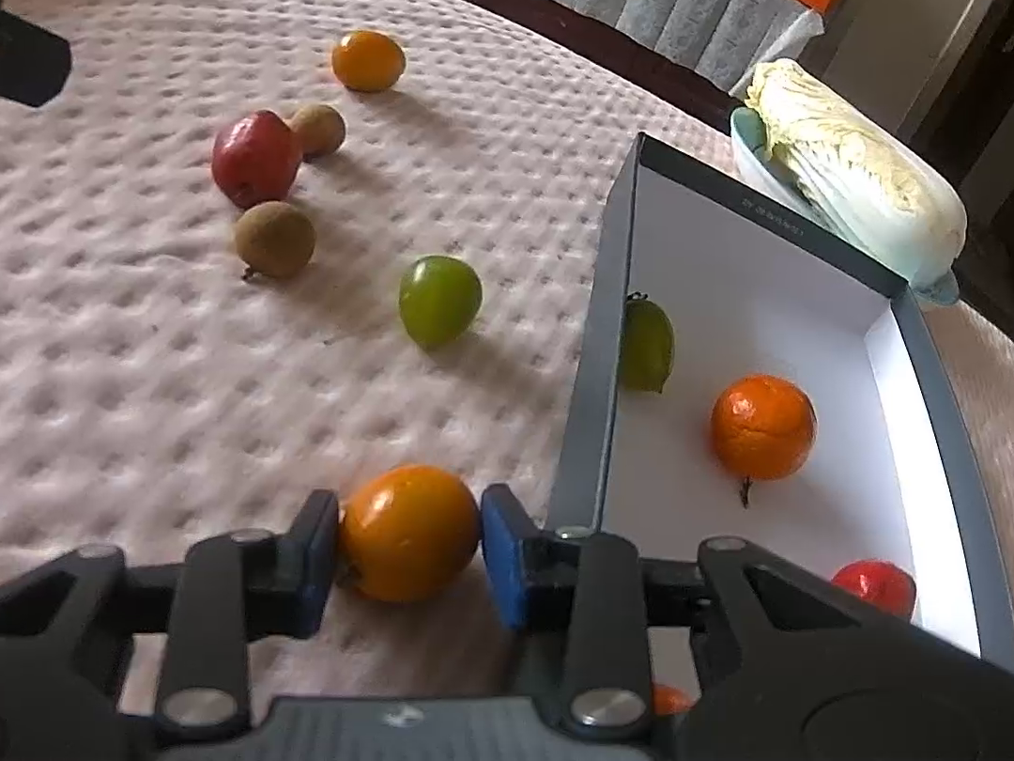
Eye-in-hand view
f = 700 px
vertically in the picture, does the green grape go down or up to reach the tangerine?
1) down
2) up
1
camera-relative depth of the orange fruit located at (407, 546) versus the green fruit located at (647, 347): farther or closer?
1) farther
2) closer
2
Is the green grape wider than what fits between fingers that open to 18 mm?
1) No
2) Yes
2
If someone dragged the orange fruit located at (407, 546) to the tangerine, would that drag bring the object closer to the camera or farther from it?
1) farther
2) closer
1
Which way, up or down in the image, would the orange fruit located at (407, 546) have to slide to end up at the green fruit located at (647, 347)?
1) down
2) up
2
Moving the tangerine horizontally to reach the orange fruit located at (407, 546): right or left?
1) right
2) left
2
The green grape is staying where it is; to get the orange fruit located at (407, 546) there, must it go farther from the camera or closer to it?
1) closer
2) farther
2
